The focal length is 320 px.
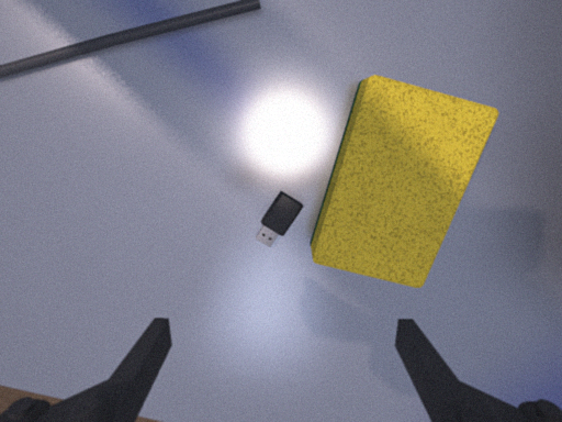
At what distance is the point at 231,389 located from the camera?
0.266 meters

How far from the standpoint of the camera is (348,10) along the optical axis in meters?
0.182

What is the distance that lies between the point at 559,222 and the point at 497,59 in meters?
0.119

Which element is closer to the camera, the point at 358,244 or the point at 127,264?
the point at 358,244

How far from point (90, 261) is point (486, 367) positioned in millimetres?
318

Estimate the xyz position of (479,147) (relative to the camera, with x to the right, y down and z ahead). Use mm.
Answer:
(110, -35, 176)

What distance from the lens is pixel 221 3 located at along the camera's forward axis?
18.3cm

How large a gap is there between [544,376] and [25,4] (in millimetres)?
447

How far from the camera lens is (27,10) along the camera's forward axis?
18.5cm

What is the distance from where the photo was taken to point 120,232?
0.226m

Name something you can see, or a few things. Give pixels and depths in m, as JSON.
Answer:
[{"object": "plug", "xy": [279, 218], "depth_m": 0.212}, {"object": "sponge", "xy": [398, 179], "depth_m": 0.183}]

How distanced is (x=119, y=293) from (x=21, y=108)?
14.0 cm

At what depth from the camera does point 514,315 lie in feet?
0.787

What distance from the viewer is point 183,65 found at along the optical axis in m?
0.193

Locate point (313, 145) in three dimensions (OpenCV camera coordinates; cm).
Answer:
(2.1, -4.2, 20.5)

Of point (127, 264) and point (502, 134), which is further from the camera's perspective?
point (127, 264)

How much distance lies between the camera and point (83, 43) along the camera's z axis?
184 millimetres
